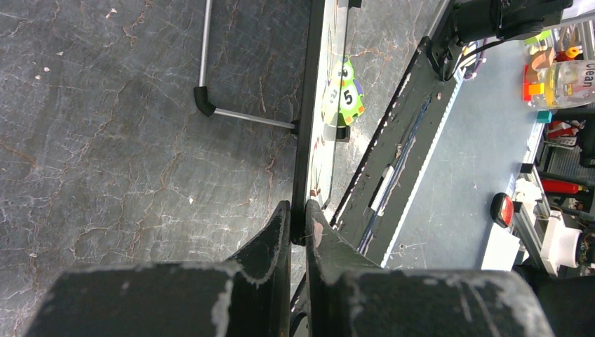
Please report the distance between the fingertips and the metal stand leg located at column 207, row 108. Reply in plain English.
The separation between the fingertips and the metal stand leg located at column 207, row 108 measures 155 millimetres.
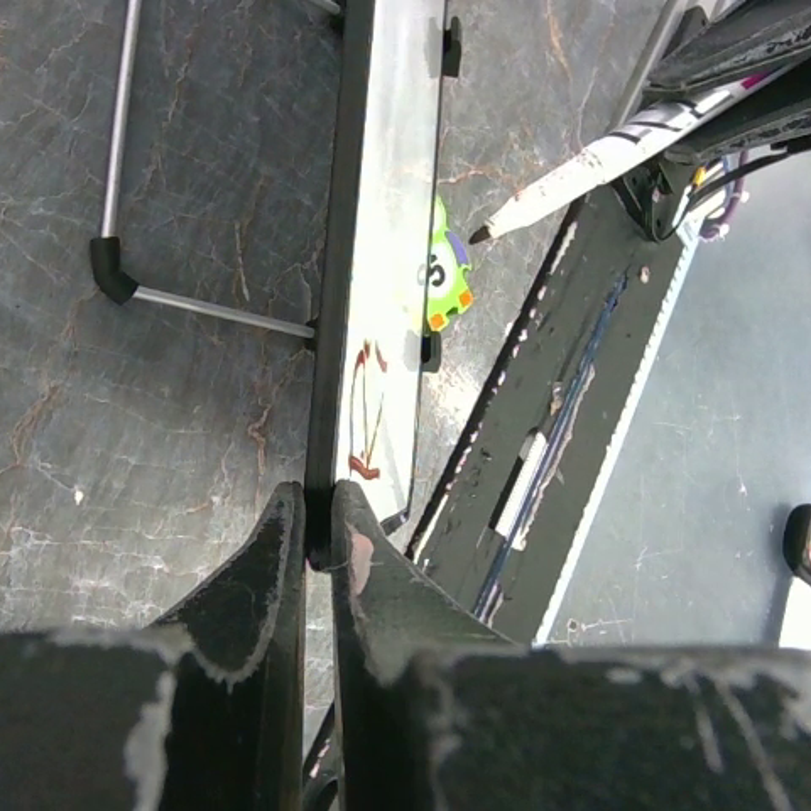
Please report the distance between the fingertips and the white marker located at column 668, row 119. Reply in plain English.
The separation between the fingertips and the white marker located at column 668, row 119 measures 118 millimetres.
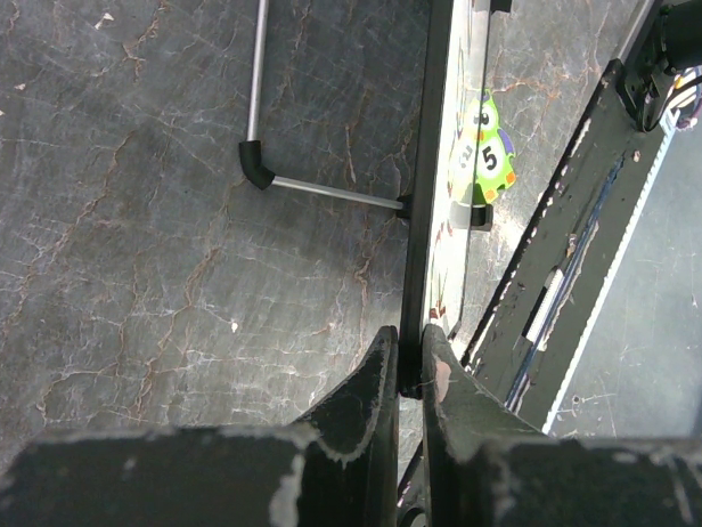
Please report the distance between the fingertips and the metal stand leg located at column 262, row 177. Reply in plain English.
The separation between the fingertips and the metal stand leg located at column 262, row 177 measures 154 millimetres.
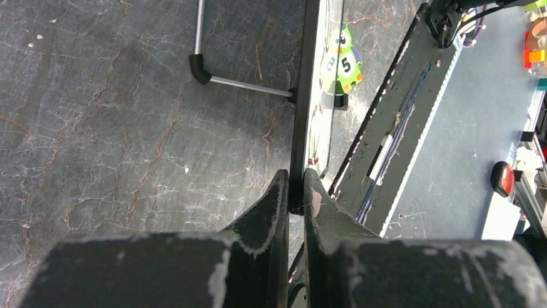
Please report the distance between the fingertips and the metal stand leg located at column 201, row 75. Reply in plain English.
The separation between the fingertips and the metal stand leg located at column 201, row 75 measures 155 millimetres.
